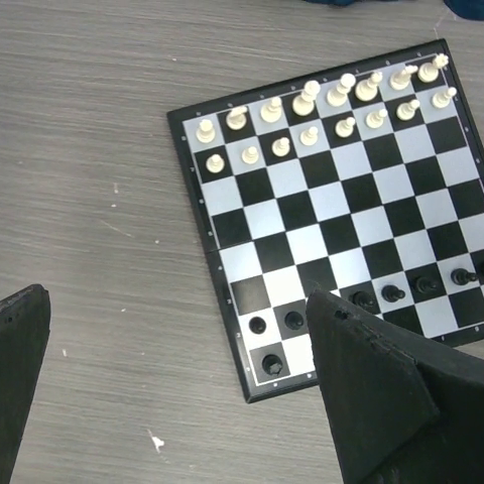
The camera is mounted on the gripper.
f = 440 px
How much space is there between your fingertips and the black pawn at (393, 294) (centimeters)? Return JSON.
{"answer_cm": 30.4}
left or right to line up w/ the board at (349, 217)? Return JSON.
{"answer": "right"}
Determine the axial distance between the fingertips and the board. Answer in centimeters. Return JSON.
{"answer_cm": 19.7}
